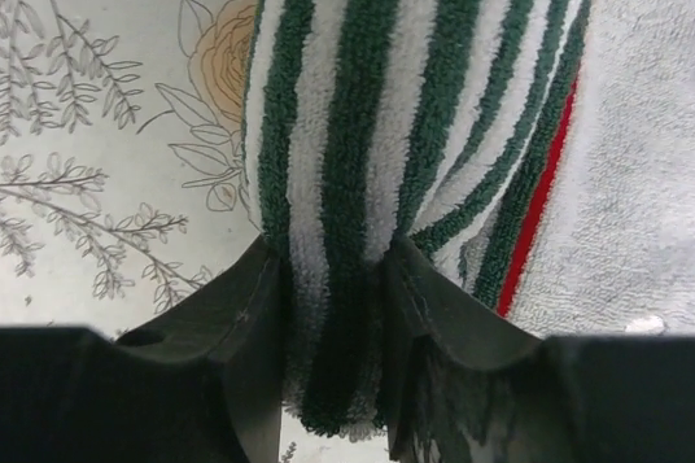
> teleop check: sideways distance from claw to the striped towel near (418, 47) in cm? Answer in JSON. Use signs: + is left.
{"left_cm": -1.6}
